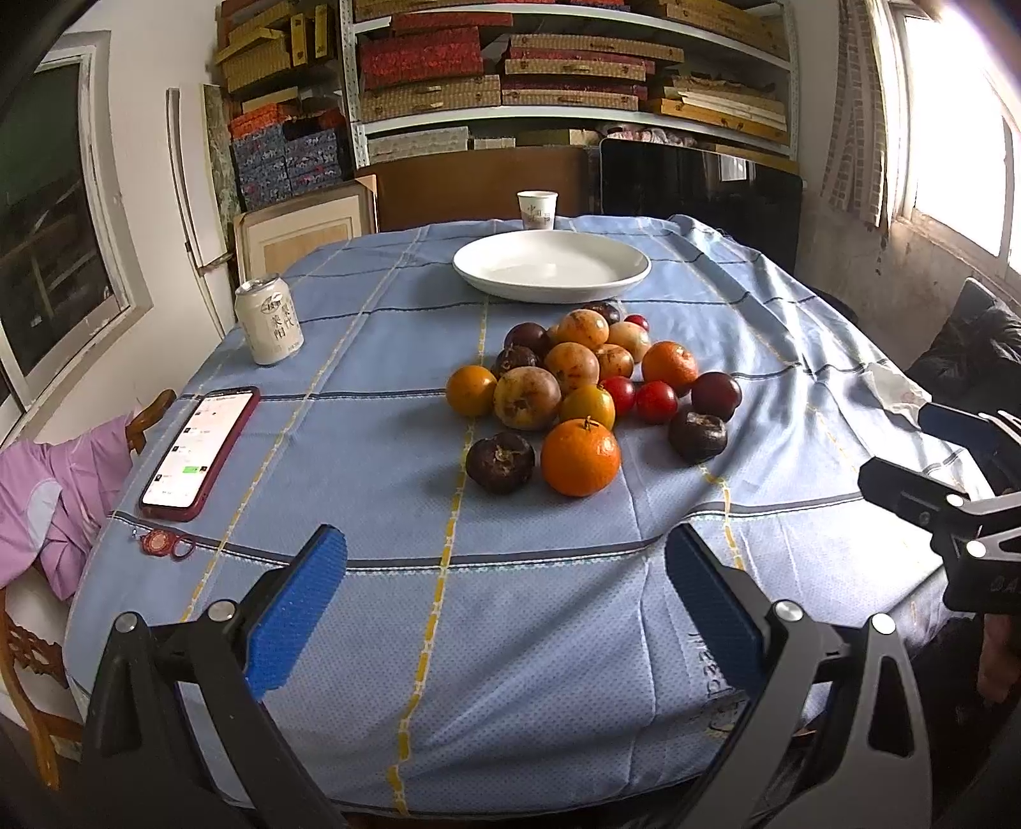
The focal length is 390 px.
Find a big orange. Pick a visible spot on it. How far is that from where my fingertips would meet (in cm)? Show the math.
Where the fingertips would meet: at (504, 522), depth ≈ 13.1 cm
Big orange: at (579, 462), depth ≈ 20.8 cm
Ahead = object depth - fingertip depth = 20.8 - 13.1 = 7.7 cm
Right of the fingertips ≈ 4.0 cm
Down from the fingertips ≈ -1.2 cm
Total distance = √(ahead² + right² + down²) = √(7.7² + 4.0² + (-1.2)²) = 8.8 cm
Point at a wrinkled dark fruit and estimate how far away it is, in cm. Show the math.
Position in the image: (501, 462)
Opposite edges: (475, 442), (527, 481)
Apparent size = √((527 - 475)² + (481 - 442)²) = 65 px
Physical size ≈ 3.9 cm
Depth = focal length × physical size / apparent size = 390 × 3.9 / 65 = 23.4 cm
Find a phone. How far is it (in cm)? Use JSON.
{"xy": [178, 488], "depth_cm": 22.9}
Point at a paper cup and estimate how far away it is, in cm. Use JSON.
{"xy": [536, 205], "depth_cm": 61.7}
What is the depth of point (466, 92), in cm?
106.1
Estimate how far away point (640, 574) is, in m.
0.16
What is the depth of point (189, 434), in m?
0.28
